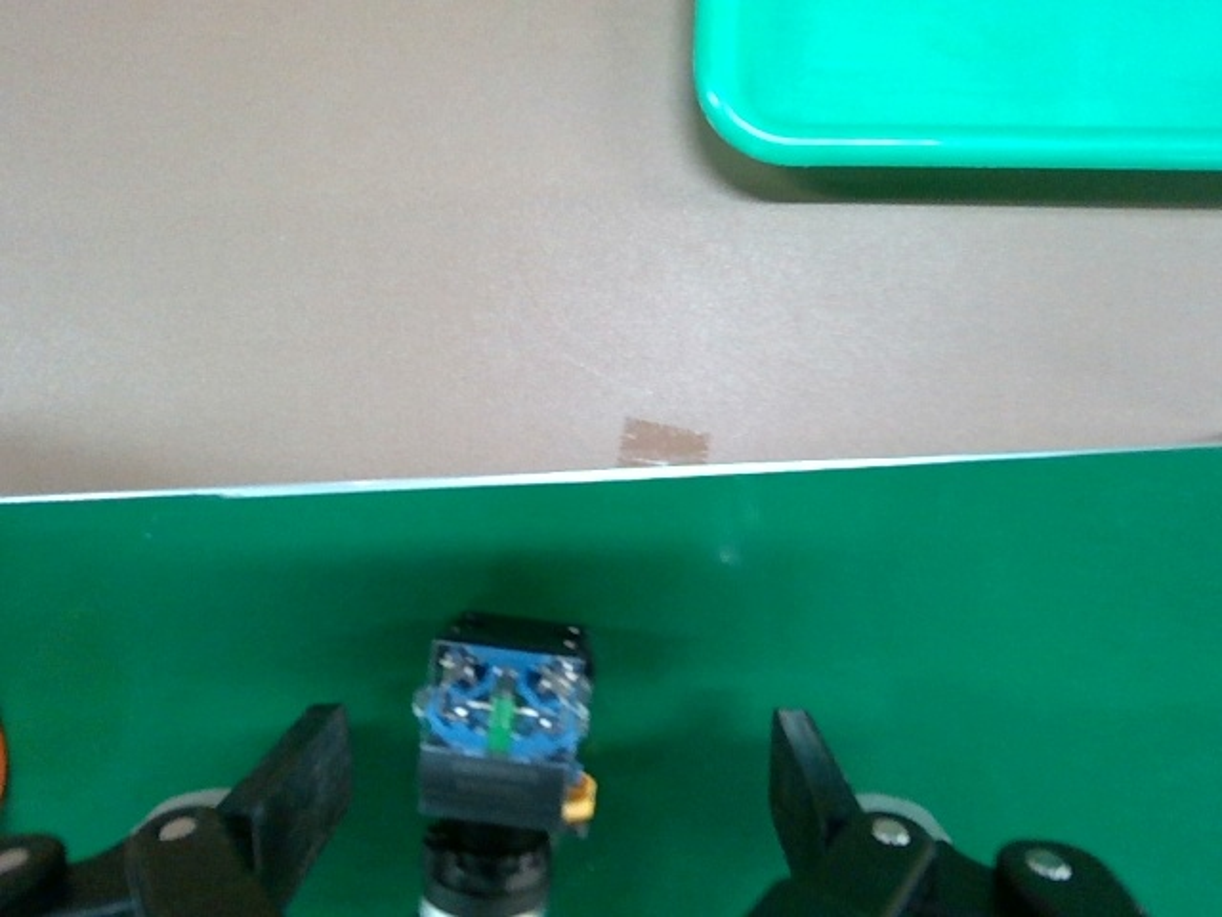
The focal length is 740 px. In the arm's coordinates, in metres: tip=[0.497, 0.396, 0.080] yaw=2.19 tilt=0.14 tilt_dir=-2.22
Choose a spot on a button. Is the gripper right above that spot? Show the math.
Button: pixel (501, 702)
Where the gripper would land: (567, 730)
Offset right in the picture ≈ -0.012 m
Offset up in the picture ≈ 0.010 m
Picture right, in the arm's axes = (cos(yaw), sin(yaw)) = (cos(2.19), sin(2.19)) = (-0.580, 0.814)
Picture up, in the arm's axes = (-sin(yaw), cos(yaw)) = (-0.814, -0.580)
Move = offset right × picture right + offset up × picture up = -0.012 × (-0.580, 0.814) + 0.010 × (-0.814, -0.580) = (-0.001, -0.016) m
Target = tip + move = (0.497, 0.396) + (-0.001, -0.016) = (0.496, 0.380) m
Distance to move = √((-0.001)² + (-0.016)²) = 0.016 m
Lined up (within 0.02 m)? 0.016 < 0.02, so yes
